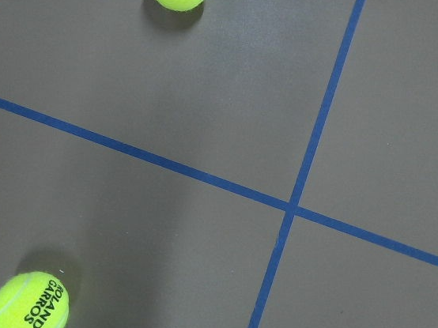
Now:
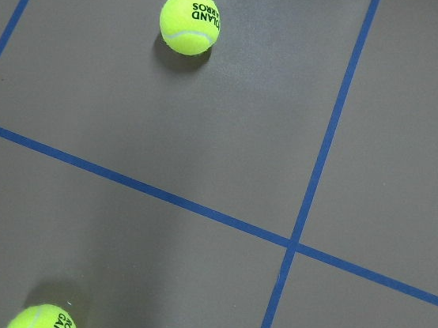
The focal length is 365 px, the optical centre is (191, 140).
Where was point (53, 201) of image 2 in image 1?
[42, 167]
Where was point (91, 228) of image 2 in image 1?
[82, 195]
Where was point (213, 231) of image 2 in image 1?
[209, 196]
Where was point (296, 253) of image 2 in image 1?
[295, 216]
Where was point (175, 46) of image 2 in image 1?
[163, 1]
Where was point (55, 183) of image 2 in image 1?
[44, 149]
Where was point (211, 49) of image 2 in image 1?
[203, 5]
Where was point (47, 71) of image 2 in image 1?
[32, 33]
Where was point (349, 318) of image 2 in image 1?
[350, 282]
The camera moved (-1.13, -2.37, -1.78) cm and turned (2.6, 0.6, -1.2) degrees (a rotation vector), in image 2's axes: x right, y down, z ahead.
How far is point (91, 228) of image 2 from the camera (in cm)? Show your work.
In image 1: (82, 195)
Lens distortion: small
With the camera's turn undone = (82, 195) rotated by (-2.6, -0.6, 1.2) degrees = (76, 210)
Disparity in y = 210 − 228 = -18 px
Pixels from centre = 210 − 140 = 70 px
Depth = (focal length × move down − pixels from centre × move ahead) / disparity = (365 × (-2.37) − 70 × (-1.78)) / (-18) = (-865.05 − (-124.6)) / (-18) = -740.45 / (-18) = 41.1 cm
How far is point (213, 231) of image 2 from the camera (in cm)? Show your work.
In image 1: (209, 196)
Lens distortion: small
With the camera's turn undone = (209, 196) rotated by (-2.6, -0.6, 1.2) degrees = (204, 213)
Disparity in y = 213 − 231 = -18 px
Pixels from centre = 213 − 140 = 73 px
Depth = (focal length × move down − pixels from centre × move ahead) / disparity = (365 × (-2.37) − 73 × (-1.78)) / (-18) = (-865.05 − (-129.94)) / (-18) = -735.11 / (-18) = 40.8 cm
